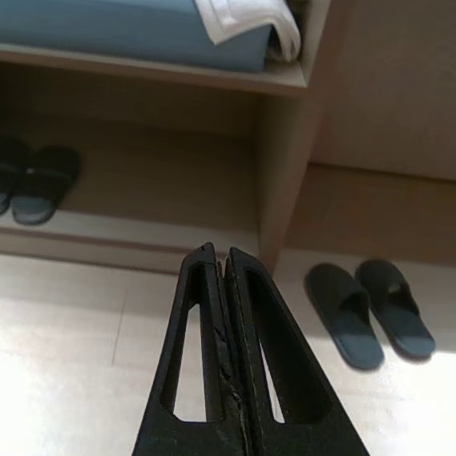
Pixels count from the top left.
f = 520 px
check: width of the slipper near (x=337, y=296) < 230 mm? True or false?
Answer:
true
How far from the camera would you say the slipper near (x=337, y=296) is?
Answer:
1020 mm
